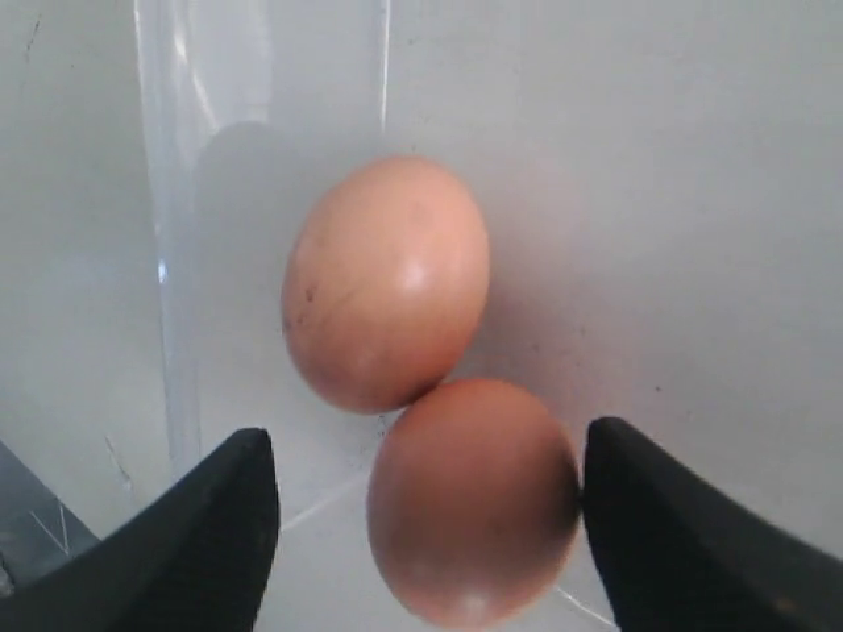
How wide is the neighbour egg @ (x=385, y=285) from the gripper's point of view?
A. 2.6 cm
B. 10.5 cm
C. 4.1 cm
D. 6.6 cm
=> C
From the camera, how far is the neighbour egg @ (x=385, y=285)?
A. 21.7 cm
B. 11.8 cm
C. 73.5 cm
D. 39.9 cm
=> B
